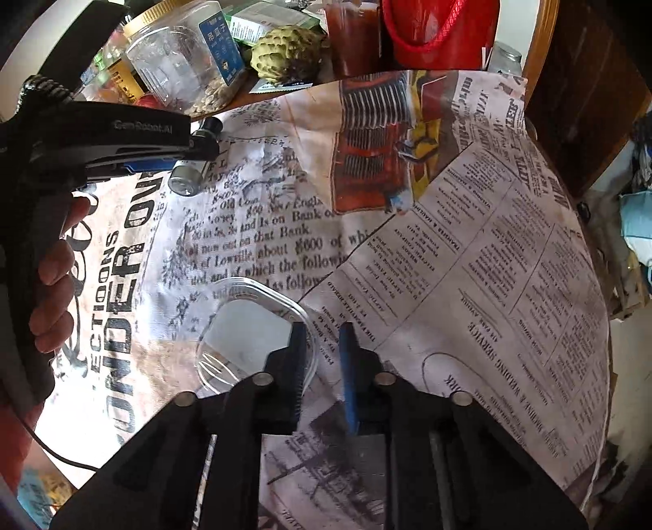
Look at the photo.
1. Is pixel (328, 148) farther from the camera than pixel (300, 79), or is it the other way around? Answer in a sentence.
Of pixel (328, 148) and pixel (300, 79), the one farther from the camera is pixel (300, 79).
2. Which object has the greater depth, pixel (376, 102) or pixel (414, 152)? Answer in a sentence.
From the camera's viewpoint, the farther of pixel (376, 102) and pixel (414, 152) is pixel (376, 102).
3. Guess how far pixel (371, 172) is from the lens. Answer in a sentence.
The distance between the lens and pixel (371, 172) is 15.3 cm.
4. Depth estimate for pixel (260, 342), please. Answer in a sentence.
The distance from the camera to pixel (260, 342) is 12.7 cm.
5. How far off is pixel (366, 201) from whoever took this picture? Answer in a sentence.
Pixel (366, 201) lies at roughly 14.6 cm from the camera.
